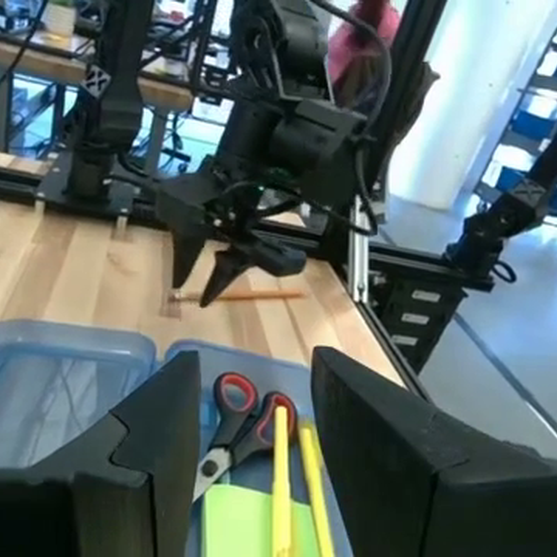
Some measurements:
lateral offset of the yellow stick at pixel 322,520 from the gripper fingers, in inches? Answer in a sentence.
The sideways correction needed to align the end effector with the yellow stick at pixel 322,520 is 2.5 inches to the right.
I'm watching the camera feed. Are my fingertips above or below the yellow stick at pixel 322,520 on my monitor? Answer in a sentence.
The fingertips appear above the yellow stick at pixel 322,520 in the image.
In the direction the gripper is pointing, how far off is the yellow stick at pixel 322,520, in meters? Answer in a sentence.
The approach depth from the fingertips to the yellow stick at pixel 322,520 is about 0.158 meters.
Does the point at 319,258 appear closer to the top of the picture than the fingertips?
Yes.
